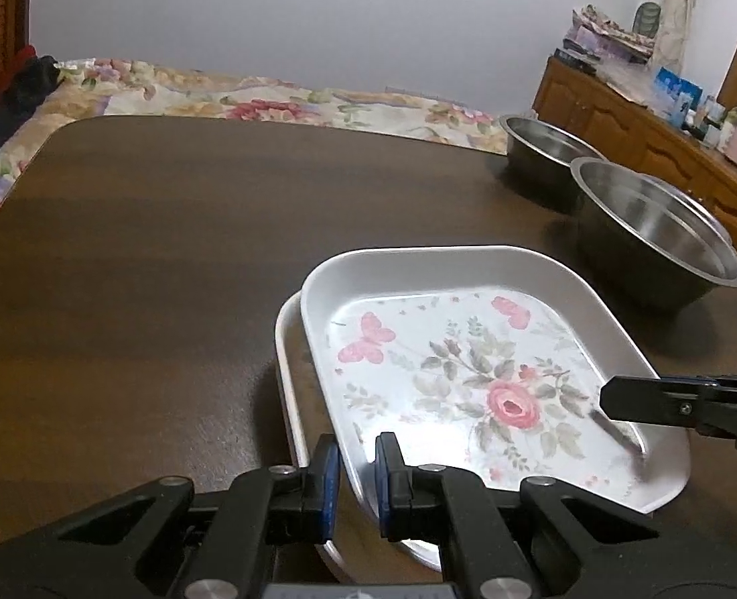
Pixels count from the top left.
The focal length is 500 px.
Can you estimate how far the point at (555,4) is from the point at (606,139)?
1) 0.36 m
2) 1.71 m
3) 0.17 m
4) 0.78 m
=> 4
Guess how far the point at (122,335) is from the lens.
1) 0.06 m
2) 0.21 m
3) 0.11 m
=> 2
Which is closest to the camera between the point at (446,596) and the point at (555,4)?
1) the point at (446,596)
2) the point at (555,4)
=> 1
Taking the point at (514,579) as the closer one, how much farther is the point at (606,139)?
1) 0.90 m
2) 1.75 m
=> 2
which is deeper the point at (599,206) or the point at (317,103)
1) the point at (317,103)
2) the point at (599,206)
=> 1
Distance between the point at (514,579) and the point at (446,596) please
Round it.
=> 0.01 m
